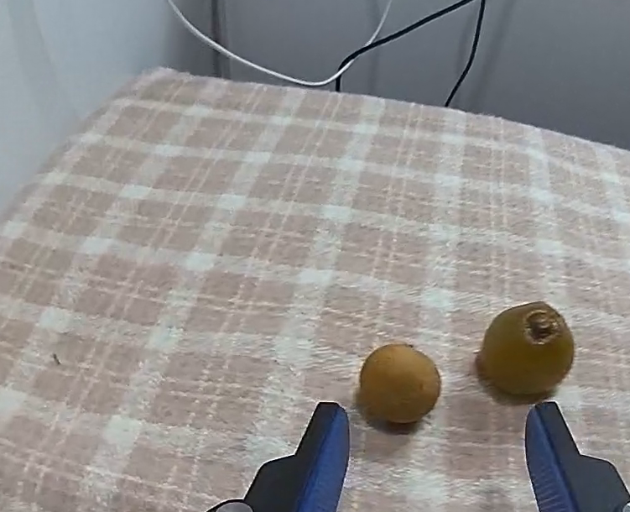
Query: Depth check: which is nearer the camera, the pink checked cloth at 279,247 or pixel 279,441?
Result: pixel 279,441
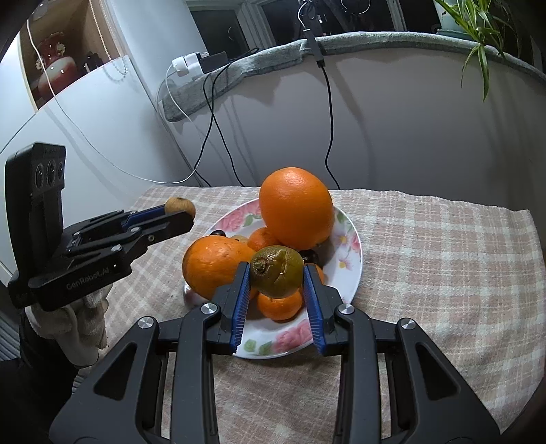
Query: Depth check: which is nearer the camera, pixel 376,114 or the floral plate at 351,253?
Result: the floral plate at 351,253
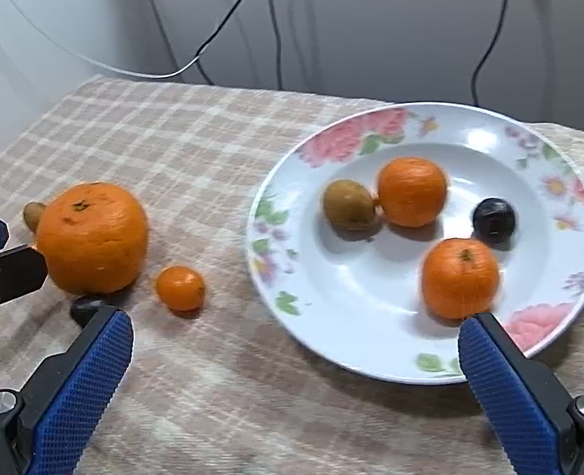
Query: Depth check: which is nearer the camera, the brown kiwi-like fruit at 349,204 or pixel 104,347?
Result: pixel 104,347
